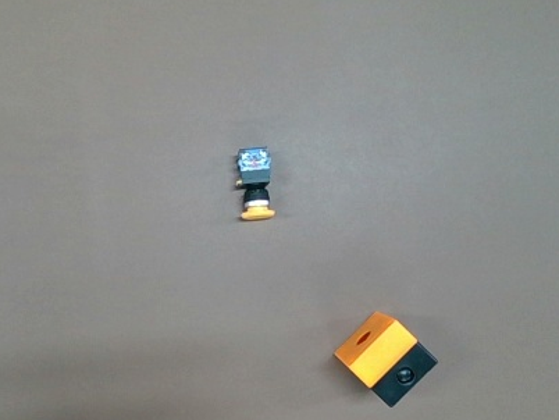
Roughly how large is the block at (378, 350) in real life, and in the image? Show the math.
Physical size ≈ 8.8 cm
Edges: (357, 329), (413, 385)
Size in the image = √((413 - 357)² + (385 - 329)²) = 79 px
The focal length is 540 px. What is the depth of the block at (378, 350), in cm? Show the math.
Distance from the camera = focal length × physical size / size in the image = 540 × 8.8 / 79 = 60.2 cm
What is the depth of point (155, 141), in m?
0.631
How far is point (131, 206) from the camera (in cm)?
63.7
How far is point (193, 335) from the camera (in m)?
0.646
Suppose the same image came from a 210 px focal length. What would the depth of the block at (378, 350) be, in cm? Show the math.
Distance from the camera = focal length × physical size / size in the image = 210 × 8.8 / 79 = 23.4 cm
